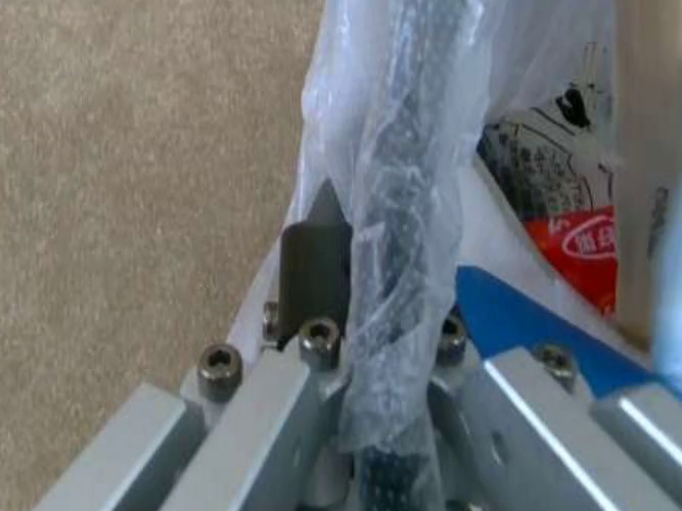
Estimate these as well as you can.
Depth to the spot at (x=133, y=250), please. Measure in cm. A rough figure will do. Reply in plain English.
The distance from the camera to the spot at (x=133, y=250) is 42 cm.
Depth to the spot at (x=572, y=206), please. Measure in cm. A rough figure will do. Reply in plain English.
The distance from the camera to the spot at (x=572, y=206) is 25 cm.
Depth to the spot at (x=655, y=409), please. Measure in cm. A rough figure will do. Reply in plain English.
The distance from the camera to the spot at (x=655, y=409) is 8 cm.
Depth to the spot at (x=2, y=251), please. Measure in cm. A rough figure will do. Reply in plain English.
The distance from the camera to the spot at (x=2, y=251) is 40 cm.
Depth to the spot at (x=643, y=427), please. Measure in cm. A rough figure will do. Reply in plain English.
The distance from the camera to the spot at (x=643, y=427) is 8 cm.
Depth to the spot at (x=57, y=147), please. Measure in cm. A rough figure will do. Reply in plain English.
The distance from the camera to the spot at (x=57, y=147) is 42 cm.
